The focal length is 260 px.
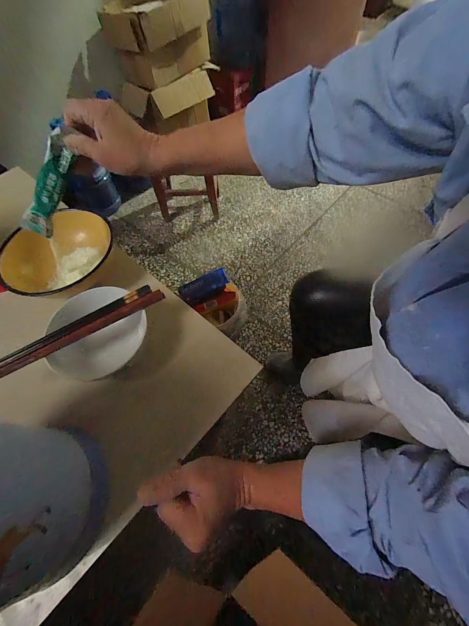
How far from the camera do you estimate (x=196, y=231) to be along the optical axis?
3.916ft

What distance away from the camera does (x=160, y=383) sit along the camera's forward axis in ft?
1.24

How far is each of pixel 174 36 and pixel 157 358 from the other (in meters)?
1.30

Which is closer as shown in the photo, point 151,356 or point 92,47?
point 151,356

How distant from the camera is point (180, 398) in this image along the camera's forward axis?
14.44 inches

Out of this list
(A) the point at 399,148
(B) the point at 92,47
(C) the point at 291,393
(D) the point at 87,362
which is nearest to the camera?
(A) the point at 399,148

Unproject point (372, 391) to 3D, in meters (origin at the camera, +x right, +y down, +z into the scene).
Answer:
(0.229, 0.132, 0.434)

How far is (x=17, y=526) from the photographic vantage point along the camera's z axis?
0.817 feet

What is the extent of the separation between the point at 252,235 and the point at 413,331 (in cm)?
104.3

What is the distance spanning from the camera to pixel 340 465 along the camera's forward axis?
0.912 feet

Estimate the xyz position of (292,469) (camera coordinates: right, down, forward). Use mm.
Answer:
(65, 177, 288)

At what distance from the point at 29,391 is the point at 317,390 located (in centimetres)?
57.9

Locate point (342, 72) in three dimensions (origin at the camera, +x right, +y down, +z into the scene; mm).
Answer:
(100, -222, 249)

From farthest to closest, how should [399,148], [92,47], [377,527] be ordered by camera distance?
[92,47]
[399,148]
[377,527]

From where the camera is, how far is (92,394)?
13.94 inches

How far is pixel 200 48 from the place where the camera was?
1.11 m

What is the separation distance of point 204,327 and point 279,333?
0.55m

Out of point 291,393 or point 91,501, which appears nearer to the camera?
point 91,501

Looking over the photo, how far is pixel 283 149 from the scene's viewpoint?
0.30 m

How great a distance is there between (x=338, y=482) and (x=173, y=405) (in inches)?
8.69

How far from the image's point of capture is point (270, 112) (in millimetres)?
285

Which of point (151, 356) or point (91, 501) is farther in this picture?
point (151, 356)

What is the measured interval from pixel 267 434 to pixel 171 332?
1.693ft
